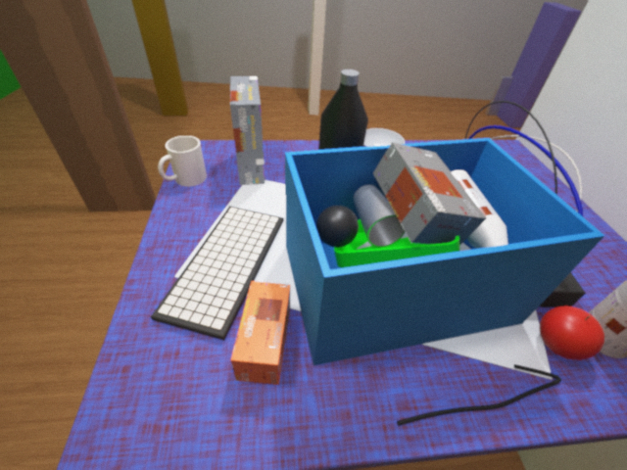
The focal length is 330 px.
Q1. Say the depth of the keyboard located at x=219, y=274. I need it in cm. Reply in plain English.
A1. It's about 61.1 centimetres away.

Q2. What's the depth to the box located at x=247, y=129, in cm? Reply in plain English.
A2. Somewhere near 73.5 centimetres.

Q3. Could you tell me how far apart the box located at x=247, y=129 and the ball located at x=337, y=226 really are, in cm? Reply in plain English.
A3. I'd say 36.8 centimetres.

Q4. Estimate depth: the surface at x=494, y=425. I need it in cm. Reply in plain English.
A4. Around 47.1 centimetres.

